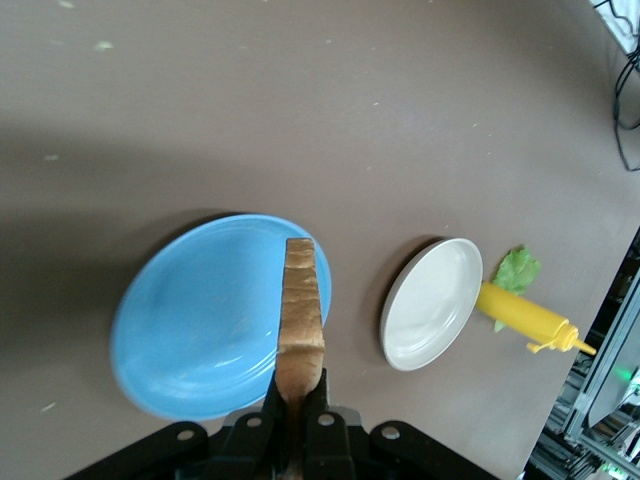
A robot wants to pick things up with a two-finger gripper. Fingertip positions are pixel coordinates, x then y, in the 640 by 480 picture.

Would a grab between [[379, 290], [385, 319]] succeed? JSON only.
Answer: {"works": false, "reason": "slips"}

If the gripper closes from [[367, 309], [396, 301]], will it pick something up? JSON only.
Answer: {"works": true}

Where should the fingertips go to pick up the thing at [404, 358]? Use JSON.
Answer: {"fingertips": [[367, 337], [396, 318]]}

